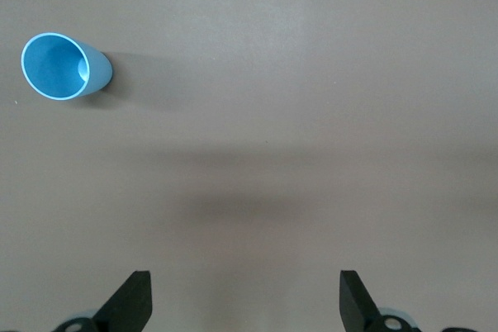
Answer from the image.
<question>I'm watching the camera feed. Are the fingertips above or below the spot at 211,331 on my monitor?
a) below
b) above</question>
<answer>b) above</answer>
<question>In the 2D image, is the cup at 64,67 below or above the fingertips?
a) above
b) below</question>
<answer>a) above</answer>
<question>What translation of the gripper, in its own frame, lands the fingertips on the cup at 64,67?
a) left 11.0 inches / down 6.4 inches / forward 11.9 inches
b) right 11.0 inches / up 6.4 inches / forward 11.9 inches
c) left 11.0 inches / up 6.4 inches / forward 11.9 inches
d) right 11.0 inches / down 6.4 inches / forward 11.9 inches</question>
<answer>c) left 11.0 inches / up 6.4 inches / forward 11.9 inches</answer>
